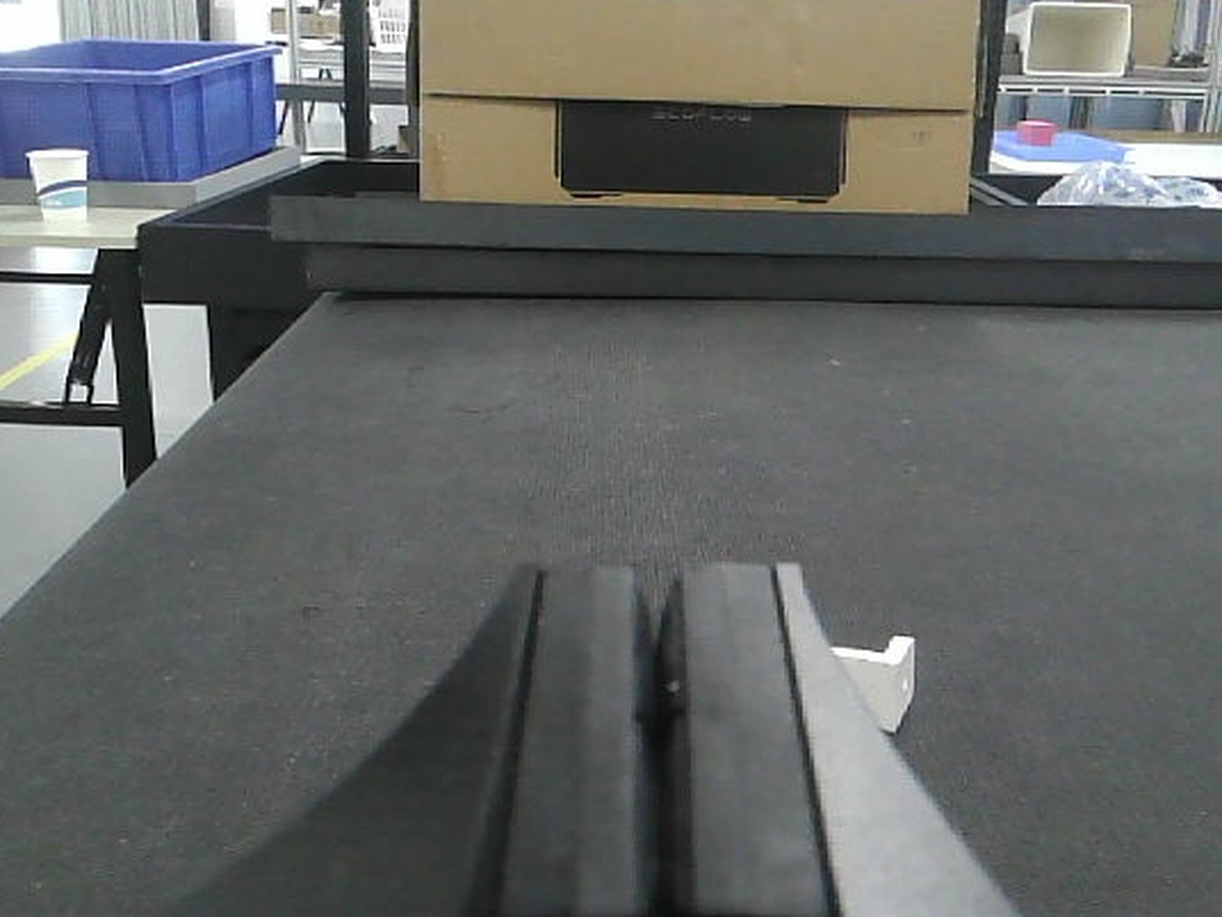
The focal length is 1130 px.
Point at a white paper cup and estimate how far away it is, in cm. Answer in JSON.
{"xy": [58, 179], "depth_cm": 135.4}
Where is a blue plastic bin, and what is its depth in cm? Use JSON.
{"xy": [103, 106], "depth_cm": 141.3}
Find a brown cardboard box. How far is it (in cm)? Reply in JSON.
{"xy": [696, 62], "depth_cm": 92.3}
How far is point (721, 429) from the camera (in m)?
0.656
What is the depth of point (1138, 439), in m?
0.657
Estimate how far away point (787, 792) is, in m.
0.076
